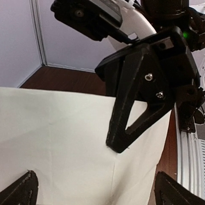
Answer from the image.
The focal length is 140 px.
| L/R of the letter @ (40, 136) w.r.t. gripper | left |
